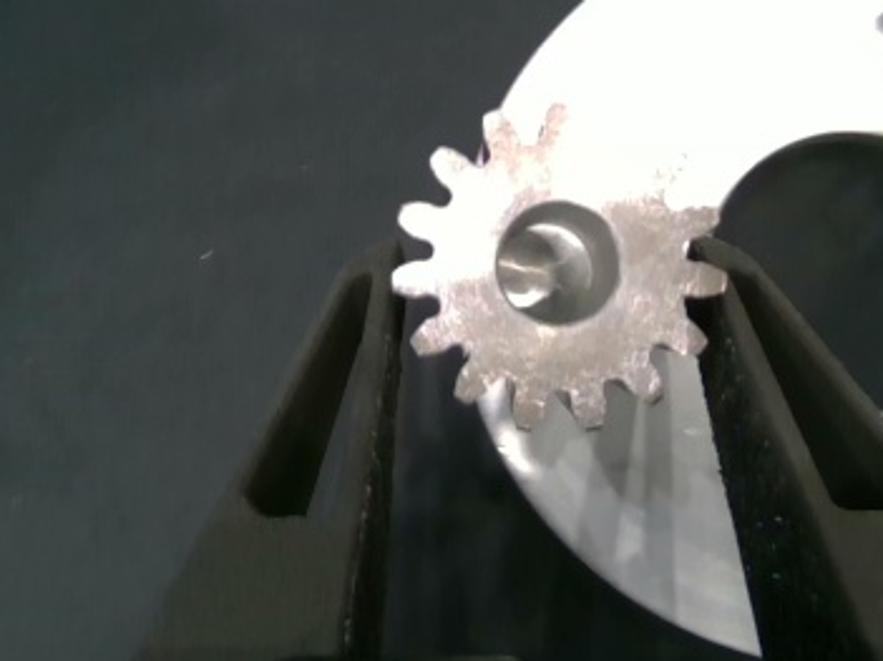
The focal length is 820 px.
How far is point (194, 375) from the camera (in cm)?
17.3
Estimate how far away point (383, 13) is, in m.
0.166
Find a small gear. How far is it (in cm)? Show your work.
Pixel: (559, 275)
Opposite edges: (468, 400), (631, 155)
Size in pixels = sqrt((631 - 468)^2 + (400 - 155)^2) = 294 px
True size ≈ 3.6 cm
Distance = focal length * true size / size in pixels = 820 * 3.6 / 294 = 10.0 cm
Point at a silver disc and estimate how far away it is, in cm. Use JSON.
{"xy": [715, 59], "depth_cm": 14.4}
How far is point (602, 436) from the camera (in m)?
0.147
